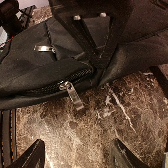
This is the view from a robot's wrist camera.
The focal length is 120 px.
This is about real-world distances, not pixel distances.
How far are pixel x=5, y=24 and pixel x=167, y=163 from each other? 517 mm.
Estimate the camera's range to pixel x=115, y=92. 236 mm.
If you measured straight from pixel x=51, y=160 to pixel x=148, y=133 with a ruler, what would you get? 189 mm.
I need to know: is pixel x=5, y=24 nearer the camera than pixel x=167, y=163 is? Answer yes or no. No.
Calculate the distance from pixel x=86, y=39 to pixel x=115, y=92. 152 mm.
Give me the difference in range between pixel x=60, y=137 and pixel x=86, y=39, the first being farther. 96 mm.
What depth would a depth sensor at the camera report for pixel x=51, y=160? 187 mm.
